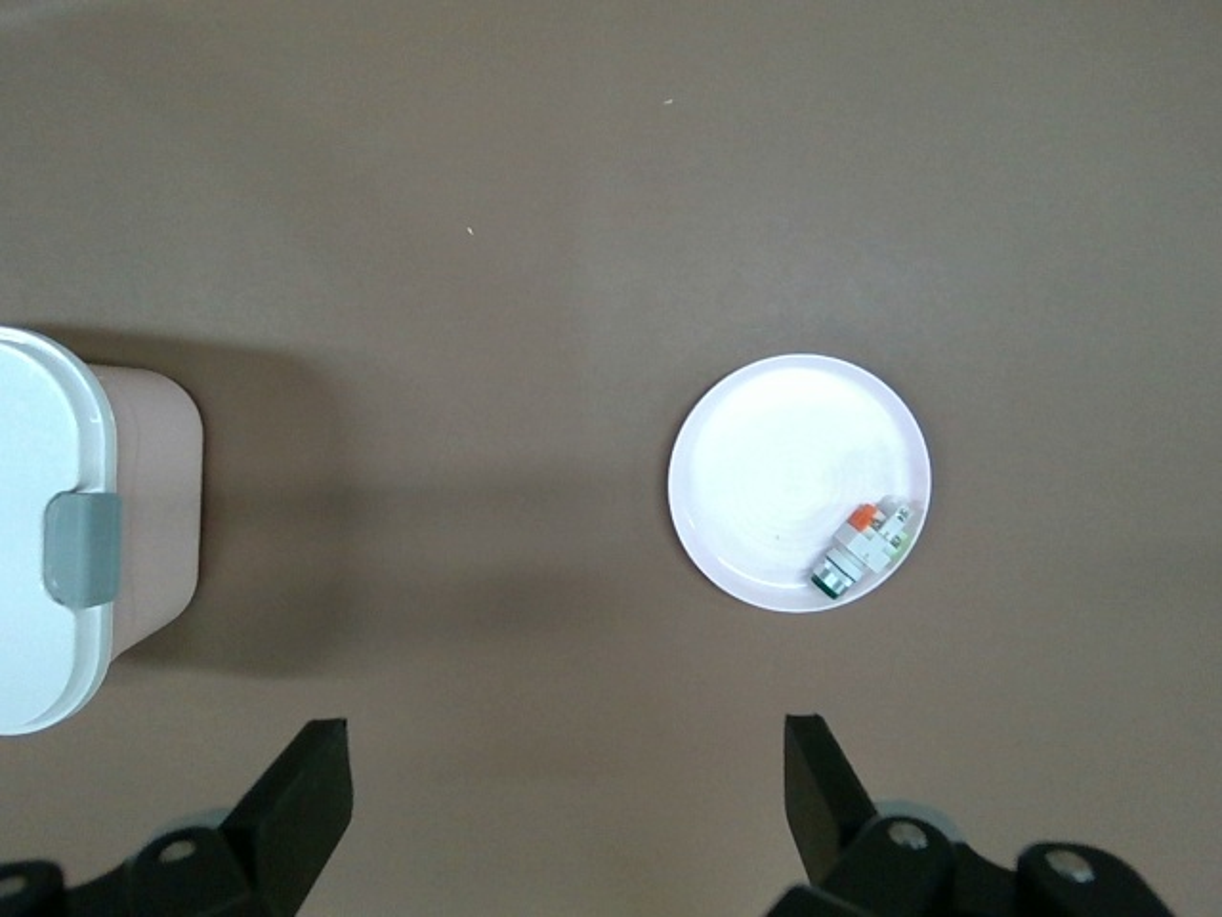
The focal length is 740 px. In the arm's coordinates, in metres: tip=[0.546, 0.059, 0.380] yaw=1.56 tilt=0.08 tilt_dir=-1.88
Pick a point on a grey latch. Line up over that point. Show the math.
Grey latch: at (83, 543)
Going straight down, the gripper lands at: (636, 493)
Gap right in the image ≈ -0.302 m
Gap up in the image ≈ -0.005 m
Image right, in the arm's axes = (cos(yaw), sin(yaw)) = (cos(1.56), sin(1.56)) = (0.011, 1.000)
Image up, in the arm's axes = (-sin(yaw), cos(yaw)) = (-1.000, 0.011)
Move = gap right × image right + gap up × image up = -0.302 × (0.011, 1.000) + (-0.005) × (-1.000, 0.011) = (0.002, -0.302) m
Goal = tip + move = (0.546, 0.059) + (0.002, -0.302) = (0.548, -0.243) m
Length of the move = √(0.002² + (-0.302)²) = 0.302 m
Already lined up (within 0.02 m)? 0.302 ≥ 0.02, so no
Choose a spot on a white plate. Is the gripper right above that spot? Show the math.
White plate: at (799, 438)
Going straight down, the gripper lands at: (636, 493)
Gap right in the image ≈ 0.119 m
Gap up in the image ≈ 0.040 m
Image right, in the arm's axes = (cos(yaw), sin(yaw)) = (cos(1.56), sin(1.56)) = (0.011, 1.000)
Image up, in the arm's axes = (-sin(yaw), cos(yaw)) = (-1.000, 0.011)
Move = gap right × image right + gap up × image up = 0.119 × (0.011, 1.000) + 0.040 × (-1.000, 0.011) = (-0.039, 0.119) m
Goal = tip + move = (0.546, 0.059) + (-0.039, 0.119) = (0.507, 0.178) m
Length of the move = √((-0.039)² + 0.119²) = 0.125 m
Lined up (within 0.02 m)? 0.125 ≥ 0.02, so no
